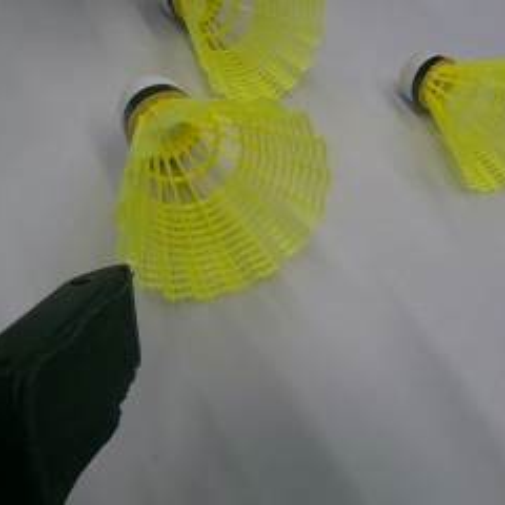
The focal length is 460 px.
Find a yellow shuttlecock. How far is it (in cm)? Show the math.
Position in the image: (497, 102)
Edge pixels: (484, 190), (488, 62)
Apparent size = sqrt((488 - 484)^2 + (190 - 62)^2) = 128 px
True size ≈ 5.9 cm
Distance = focal length * true size / apparent size = 460 * 5.9 / 128 = 21.2 cm
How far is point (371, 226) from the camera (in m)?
0.186
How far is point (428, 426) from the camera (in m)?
0.142
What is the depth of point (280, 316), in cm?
14.9
